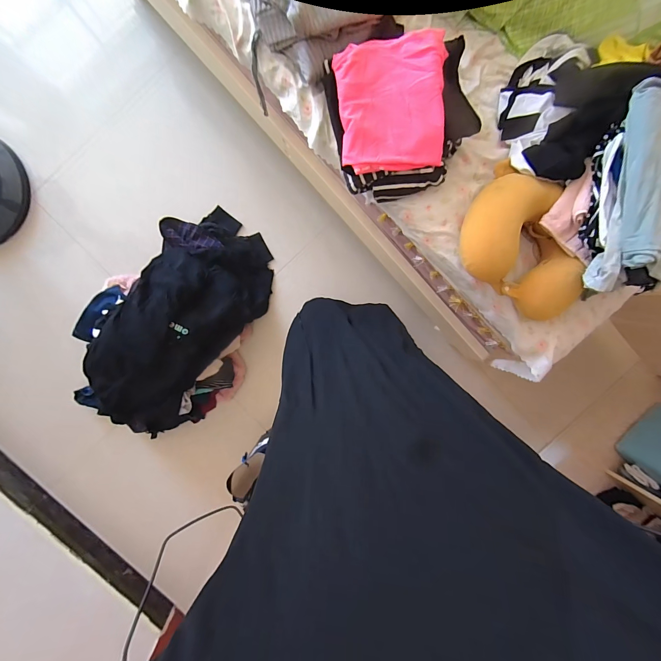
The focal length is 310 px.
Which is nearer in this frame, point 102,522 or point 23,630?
point 23,630

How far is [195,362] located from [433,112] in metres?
0.906

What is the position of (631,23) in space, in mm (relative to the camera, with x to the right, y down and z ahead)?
(585, -596, 601)

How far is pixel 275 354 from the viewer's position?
119.7 centimetres

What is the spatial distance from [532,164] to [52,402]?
174.0 cm

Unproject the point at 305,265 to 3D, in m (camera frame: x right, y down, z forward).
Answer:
(-0.096, -0.249, 1.177)

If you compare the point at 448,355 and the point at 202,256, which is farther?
the point at 448,355

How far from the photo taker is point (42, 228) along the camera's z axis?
1155mm

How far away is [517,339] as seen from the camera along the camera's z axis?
0.696 metres

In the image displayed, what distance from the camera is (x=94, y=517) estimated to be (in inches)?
48.10

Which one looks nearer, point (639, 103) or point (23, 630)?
point (639, 103)

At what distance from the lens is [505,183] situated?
59.1 cm

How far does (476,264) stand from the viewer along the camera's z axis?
0.595m

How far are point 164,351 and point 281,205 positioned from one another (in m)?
0.672

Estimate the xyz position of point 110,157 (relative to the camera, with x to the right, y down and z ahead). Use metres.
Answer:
(-0.774, -0.607, 1.088)

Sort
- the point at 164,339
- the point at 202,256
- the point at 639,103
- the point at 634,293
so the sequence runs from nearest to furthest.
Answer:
1. the point at 639,103
2. the point at 634,293
3. the point at 164,339
4. the point at 202,256

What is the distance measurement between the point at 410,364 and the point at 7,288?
149.7 centimetres

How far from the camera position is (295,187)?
1.186 metres

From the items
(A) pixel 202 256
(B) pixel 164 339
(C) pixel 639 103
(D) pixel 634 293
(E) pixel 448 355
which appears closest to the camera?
(C) pixel 639 103

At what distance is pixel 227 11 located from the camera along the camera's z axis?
63.2 cm

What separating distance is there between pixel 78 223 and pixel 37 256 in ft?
0.855

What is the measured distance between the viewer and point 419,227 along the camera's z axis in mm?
683

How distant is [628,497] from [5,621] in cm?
214.4
